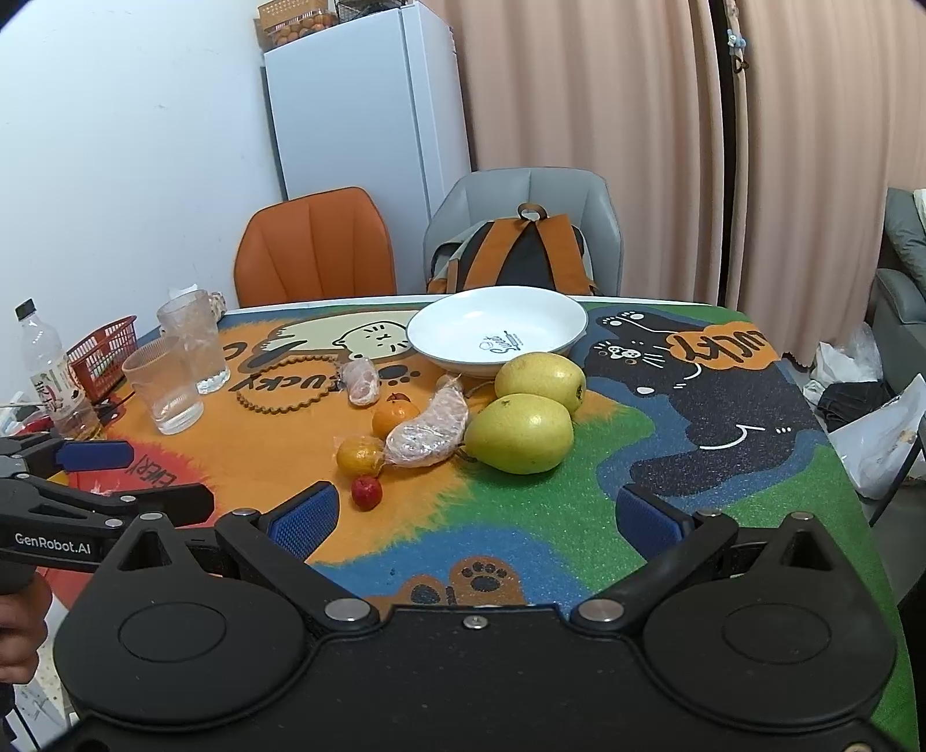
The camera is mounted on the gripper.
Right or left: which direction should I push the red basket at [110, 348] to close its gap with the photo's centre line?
right
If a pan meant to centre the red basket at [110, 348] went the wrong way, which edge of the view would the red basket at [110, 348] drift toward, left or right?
left
